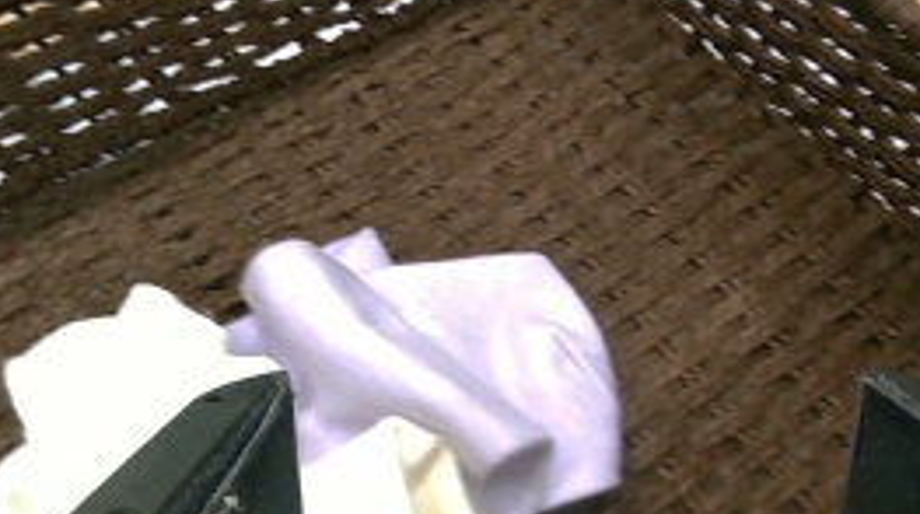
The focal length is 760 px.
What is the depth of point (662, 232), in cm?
24.8
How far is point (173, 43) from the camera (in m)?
0.24
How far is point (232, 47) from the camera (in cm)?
25.4
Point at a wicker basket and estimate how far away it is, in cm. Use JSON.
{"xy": [71, 117], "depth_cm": 24.1}
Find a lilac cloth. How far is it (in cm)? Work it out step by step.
Position in the image: (369, 358)
Edges: (245, 272), (616, 454)
Size in the image = √((616 − 245)² + (454 − 272)²) = 413 px
Actual size ≈ 10.6 cm
Depth = focal length × actual size ÷ size in the image = 760 × 10.6 ÷ 413 = 19.5 cm
